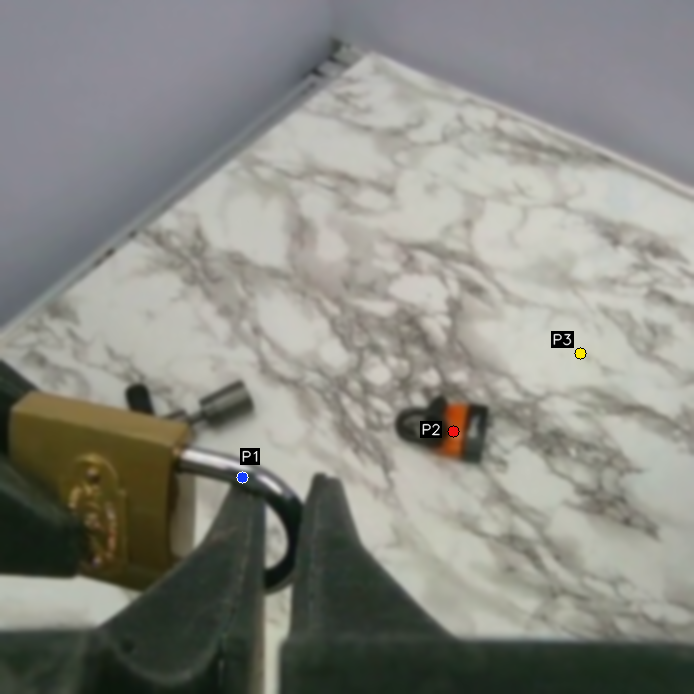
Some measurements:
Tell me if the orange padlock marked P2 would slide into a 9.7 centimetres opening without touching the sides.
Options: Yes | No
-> Yes
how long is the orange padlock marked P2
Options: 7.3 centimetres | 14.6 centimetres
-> 7.3 centimetres
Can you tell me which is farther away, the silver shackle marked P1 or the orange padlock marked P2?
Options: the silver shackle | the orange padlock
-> the orange padlock
